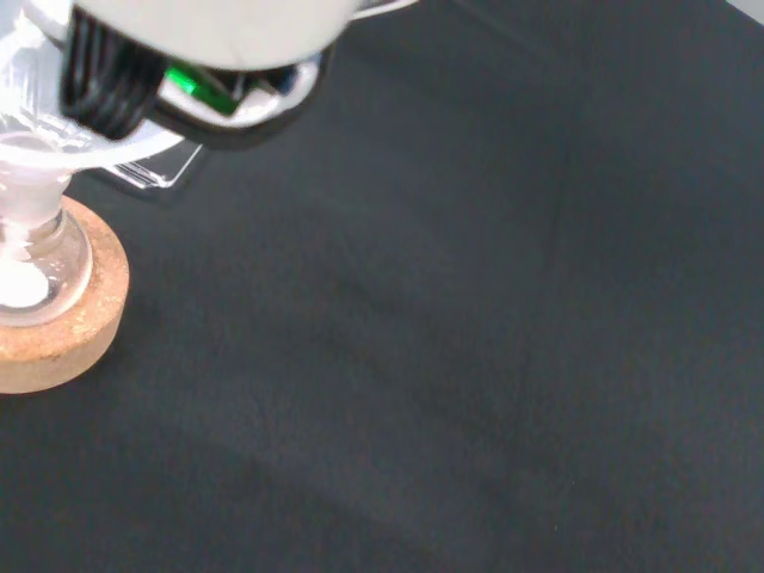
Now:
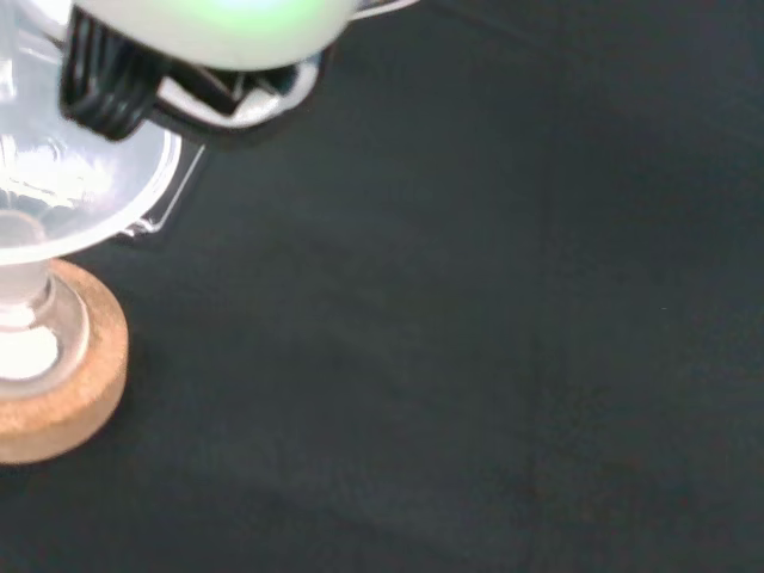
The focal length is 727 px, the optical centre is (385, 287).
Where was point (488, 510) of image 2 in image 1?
[460, 509]
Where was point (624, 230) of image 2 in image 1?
[624, 259]
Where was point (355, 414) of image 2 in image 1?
[340, 396]
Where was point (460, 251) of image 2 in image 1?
[463, 254]
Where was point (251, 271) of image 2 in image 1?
[256, 241]
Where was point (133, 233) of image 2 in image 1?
[143, 185]
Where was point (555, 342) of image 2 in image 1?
[545, 355]
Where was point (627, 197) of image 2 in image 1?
[630, 227]
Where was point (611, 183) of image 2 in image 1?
[617, 211]
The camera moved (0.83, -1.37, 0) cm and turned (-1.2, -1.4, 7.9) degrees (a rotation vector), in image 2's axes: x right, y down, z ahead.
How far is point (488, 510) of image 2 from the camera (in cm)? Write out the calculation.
Match in image 1: (460, 509)
Lens distortion: small
Corrected for the turn = (460, 509) rotated by (1.2, 1.4, -7.9) degrees = (506, 480)
Shift in y = 480 − 510 = -30 px
Pixels from centre = 480 − 287 = 193 px
Depth = (focal length × move down − pixels from centre × move ahead) / shift = (727 × (-1.37) − 193 × 0) / (-30) = (-995.99 − 0) / (-30) = -995.99 / (-30) = 33.2 cm
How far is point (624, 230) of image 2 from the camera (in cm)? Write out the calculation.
Match in image 1: (624, 259)
Lens distortion: small
Corrected for the turn = (624, 259) rotated by (1.2, 1.4, -7.9) degrees = (637, 209)
Shift in y = 209 − 230 = -21 px
Pixels from centre = 209 − 287 = -78 px
Depth = (focal length × move down − pixels from centre × move ahead) / shift = (727 × (-1.37) − (-78) × 0) / (-21) = (-995.99 − 0) / (-21) = -995.99 / (-21) = 47.4 cm
